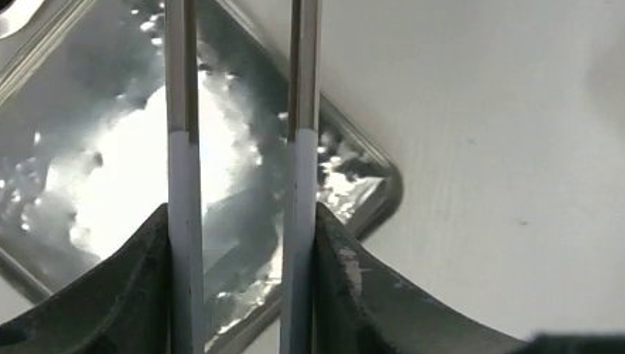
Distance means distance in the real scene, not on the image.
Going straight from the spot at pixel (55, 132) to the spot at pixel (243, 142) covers 9.5 centimetres.
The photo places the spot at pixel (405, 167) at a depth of 32.0 centimetres.
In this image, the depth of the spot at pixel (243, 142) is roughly 30.6 centimetres.
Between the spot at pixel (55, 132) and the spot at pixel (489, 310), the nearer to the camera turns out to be the spot at pixel (55, 132).
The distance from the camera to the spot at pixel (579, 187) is 33.1 centimetres.
